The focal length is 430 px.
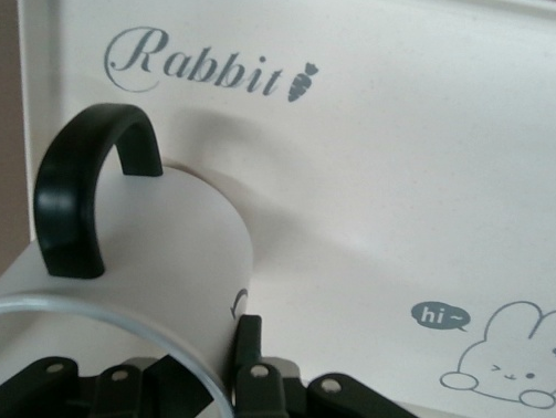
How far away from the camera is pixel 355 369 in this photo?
230 mm

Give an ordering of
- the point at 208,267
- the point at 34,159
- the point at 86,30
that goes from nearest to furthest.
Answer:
1. the point at 208,267
2. the point at 86,30
3. the point at 34,159

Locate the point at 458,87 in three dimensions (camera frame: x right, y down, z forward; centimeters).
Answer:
(6.8, -4.6, 16.4)

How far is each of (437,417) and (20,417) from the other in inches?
8.51

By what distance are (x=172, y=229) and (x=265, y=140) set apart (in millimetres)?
62

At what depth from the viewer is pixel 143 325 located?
106mm

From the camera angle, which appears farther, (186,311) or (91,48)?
(91,48)

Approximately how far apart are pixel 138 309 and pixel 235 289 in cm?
4.5

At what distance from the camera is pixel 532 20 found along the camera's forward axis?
15.2cm

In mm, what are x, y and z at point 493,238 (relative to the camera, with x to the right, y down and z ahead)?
(93, 13, 190)

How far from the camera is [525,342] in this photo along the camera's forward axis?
21.4 centimetres

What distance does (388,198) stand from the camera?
0.186 metres

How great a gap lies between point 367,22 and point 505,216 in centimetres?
10.0

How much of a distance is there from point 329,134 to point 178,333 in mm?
102

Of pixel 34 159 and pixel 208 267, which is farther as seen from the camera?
pixel 34 159

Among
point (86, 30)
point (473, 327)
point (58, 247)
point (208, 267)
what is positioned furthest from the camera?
point (473, 327)

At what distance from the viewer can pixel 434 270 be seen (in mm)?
200

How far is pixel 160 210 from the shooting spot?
0.465ft

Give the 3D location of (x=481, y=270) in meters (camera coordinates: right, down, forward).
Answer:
(0.091, 0.028, 0.198)

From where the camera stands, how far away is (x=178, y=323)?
113 millimetres

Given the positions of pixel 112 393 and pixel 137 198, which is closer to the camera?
pixel 112 393

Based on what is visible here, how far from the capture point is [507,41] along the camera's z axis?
155mm

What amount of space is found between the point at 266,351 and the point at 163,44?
0.523ft
